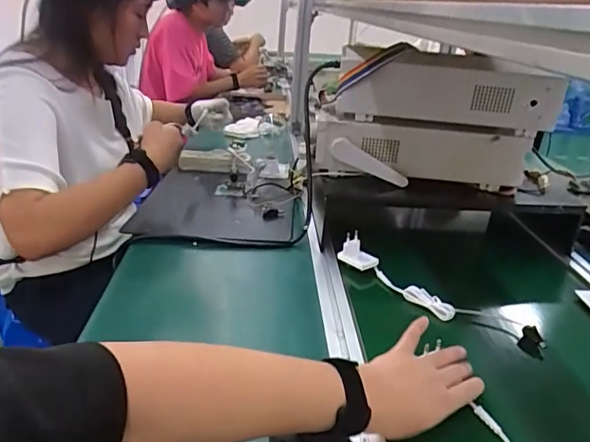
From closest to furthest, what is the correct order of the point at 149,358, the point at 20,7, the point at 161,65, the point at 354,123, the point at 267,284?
the point at 149,358 → the point at 267,284 → the point at 354,123 → the point at 20,7 → the point at 161,65

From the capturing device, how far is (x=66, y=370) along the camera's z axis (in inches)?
11.34

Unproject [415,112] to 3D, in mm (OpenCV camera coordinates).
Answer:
(211, -189, 858)

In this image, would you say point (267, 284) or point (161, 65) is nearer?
point (267, 284)

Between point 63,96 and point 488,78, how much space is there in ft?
2.52

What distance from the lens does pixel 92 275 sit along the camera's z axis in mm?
1024

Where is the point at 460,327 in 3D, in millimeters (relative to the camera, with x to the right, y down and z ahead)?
(228, 147, 678)

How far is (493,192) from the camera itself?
0.88 m

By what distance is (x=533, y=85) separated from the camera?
0.80 m

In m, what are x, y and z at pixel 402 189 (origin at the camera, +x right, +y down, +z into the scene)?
(0.190, -0.056, 0.872)

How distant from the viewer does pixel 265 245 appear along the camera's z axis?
845mm

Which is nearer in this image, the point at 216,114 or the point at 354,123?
the point at 354,123

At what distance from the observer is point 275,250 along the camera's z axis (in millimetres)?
836

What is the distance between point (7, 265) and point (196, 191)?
41.3cm

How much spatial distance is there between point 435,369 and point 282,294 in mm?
322

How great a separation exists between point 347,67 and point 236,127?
785 mm

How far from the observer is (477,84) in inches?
32.12

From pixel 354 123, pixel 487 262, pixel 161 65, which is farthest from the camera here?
pixel 161 65

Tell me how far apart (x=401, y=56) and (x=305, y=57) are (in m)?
0.76

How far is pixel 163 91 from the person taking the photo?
2.30m

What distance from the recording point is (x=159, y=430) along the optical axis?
0.34 m

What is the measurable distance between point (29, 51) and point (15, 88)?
0.372 ft

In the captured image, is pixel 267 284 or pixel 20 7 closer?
pixel 267 284
